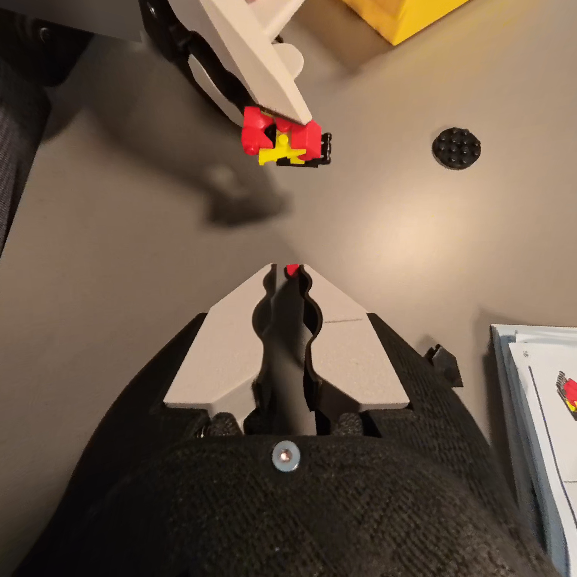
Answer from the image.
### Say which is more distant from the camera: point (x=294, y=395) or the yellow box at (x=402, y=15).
That's the yellow box at (x=402, y=15).

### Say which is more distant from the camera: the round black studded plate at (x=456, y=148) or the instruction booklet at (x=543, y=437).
That's the round black studded plate.

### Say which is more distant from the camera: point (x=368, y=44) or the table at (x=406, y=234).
That's point (x=368, y=44).

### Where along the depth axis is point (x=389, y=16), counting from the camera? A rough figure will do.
Estimated at 0.18 m.

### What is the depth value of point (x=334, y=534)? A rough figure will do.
0.04 m or so.

